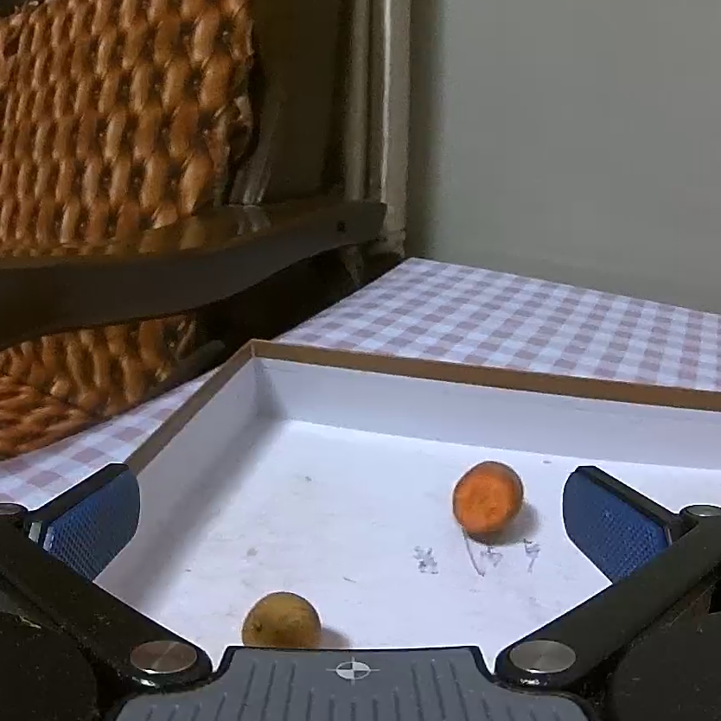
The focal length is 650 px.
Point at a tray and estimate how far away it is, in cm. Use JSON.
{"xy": [681, 407], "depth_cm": 29.1}
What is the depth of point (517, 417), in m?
0.314
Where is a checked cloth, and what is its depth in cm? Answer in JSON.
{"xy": [615, 323], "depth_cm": 51.4}
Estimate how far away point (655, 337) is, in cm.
48.3
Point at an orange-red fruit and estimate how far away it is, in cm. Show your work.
Pixel: (487, 498)
Edges: (462, 531), (513, 469)
Span in the image = sqrt((513 - 462)^2 + (531 - 469)^2) = 80 px
True span: about 3.3 cm
Distance = focal length * true span / span in the image = 650 * 3.3 / 80 = 26.8 cm
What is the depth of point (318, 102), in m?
0.629
